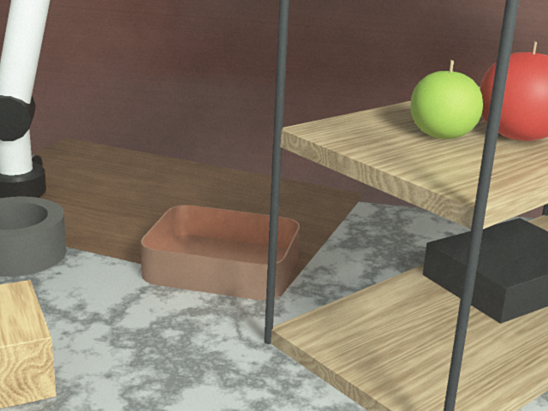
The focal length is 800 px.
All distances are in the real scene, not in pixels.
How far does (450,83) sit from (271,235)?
0.211m

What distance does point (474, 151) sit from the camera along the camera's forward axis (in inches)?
26.22

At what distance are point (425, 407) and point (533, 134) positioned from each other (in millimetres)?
248

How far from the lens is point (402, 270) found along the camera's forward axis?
93.4 cm

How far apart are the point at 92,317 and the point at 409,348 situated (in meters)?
0.316

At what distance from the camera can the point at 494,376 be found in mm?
716

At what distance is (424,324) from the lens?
31.27 inches

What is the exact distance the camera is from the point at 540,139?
2.314ft

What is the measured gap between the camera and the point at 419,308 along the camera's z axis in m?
0.822

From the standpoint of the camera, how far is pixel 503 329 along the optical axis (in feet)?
2.595

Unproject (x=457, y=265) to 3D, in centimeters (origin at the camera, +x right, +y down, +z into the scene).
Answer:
(19.3, 6.3, 83.8)

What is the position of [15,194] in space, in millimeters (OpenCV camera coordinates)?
(-334, -14, 1057)

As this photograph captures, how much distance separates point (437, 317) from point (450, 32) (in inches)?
27.58

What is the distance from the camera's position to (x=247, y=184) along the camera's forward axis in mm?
1162

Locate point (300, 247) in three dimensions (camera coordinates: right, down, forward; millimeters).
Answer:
(32, 52, 977)

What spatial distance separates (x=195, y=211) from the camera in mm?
978
